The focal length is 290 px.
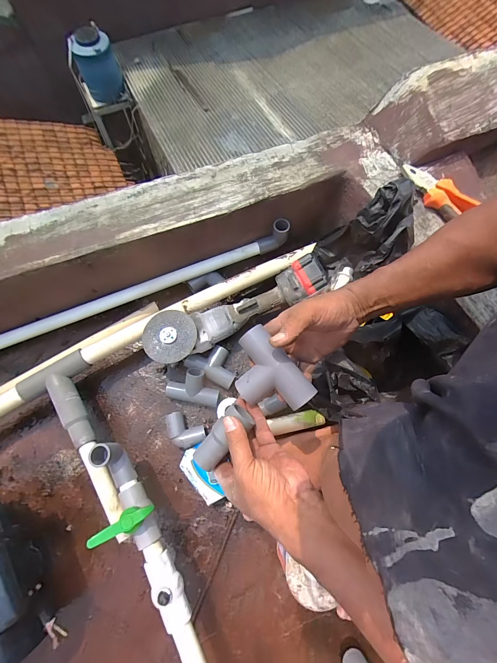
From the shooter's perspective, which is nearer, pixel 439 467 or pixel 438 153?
pixel 439 467

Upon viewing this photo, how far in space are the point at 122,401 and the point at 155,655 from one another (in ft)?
1.357

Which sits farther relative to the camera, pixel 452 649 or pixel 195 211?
pixel 195 211

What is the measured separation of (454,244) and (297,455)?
0.396 metres

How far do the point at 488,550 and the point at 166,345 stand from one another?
1.571ft

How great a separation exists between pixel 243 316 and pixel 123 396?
0.286m

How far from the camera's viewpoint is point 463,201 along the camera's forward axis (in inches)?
19.56

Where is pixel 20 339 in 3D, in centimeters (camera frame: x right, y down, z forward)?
(-45.0, 1.5, 57.7)

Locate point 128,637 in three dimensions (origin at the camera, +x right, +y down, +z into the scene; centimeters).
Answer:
(-19.9, 50.4, 48.3)

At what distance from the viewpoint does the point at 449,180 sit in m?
0.506

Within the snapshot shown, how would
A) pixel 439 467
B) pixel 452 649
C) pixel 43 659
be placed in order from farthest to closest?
pixel 43 659
pixel 439 467
pixel 452 649

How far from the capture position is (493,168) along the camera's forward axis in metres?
0.587

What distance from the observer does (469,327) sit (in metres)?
0.464

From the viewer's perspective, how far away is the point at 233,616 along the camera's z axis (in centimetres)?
49.2

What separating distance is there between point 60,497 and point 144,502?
20.6 centimetres

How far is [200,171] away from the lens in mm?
535

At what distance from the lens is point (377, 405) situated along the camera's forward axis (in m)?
0.264

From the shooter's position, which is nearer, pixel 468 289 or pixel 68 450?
pixel 468 289

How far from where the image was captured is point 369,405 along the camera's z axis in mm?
268

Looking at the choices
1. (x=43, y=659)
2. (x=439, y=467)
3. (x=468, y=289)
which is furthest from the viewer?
(x=43, y=659)

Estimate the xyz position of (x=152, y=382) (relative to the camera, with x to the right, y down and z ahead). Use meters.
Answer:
(-0.195, 0.103, 0.594)

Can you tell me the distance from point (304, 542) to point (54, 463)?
498mm

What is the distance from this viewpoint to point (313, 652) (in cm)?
49.0
